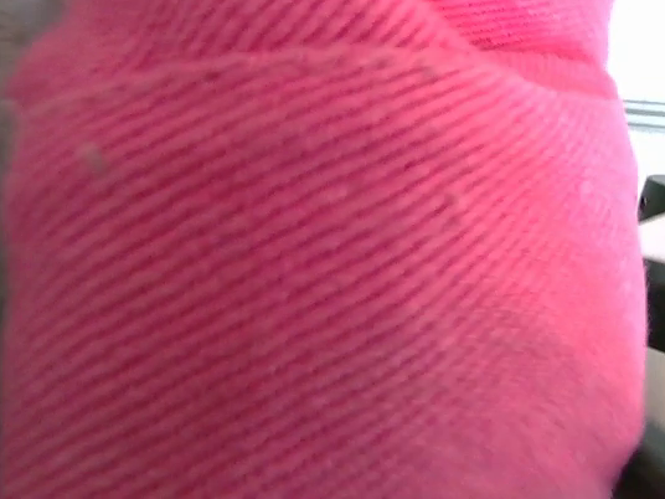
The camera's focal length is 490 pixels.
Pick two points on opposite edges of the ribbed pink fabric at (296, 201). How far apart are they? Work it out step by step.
Actual size ≈ 8.5 cm
Edge pixels: (4, 201), (635, 201)
Size in pixels = 635 − 4 = 631 px
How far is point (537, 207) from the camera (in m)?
0.061
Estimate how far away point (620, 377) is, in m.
0.065
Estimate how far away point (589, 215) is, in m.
0.066
